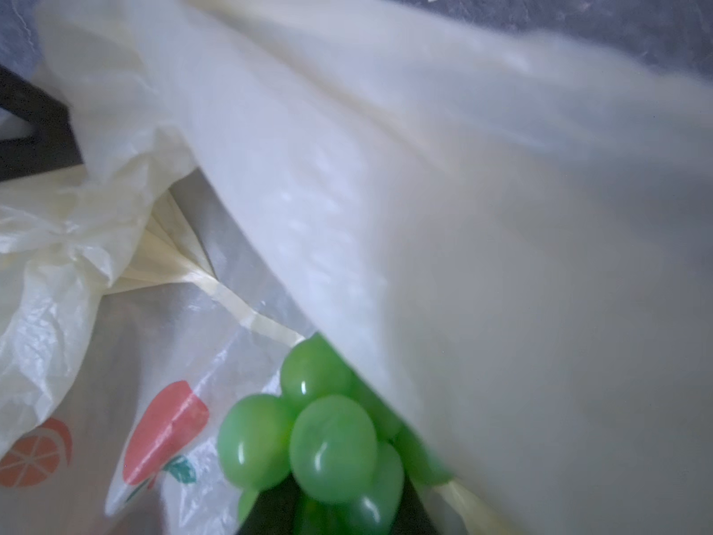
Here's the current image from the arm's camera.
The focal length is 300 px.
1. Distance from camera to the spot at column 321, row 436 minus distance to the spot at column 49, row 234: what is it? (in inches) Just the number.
-1.3
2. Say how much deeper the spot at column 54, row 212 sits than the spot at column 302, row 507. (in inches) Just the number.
1.1
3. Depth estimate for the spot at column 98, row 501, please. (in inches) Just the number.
5.4
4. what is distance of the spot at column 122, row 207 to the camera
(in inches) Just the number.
3.8
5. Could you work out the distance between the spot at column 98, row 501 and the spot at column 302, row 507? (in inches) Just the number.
5.7
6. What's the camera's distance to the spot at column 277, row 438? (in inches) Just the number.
2.7
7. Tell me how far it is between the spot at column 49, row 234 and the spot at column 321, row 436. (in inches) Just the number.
4.3
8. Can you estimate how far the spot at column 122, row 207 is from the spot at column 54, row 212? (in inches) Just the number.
0.8
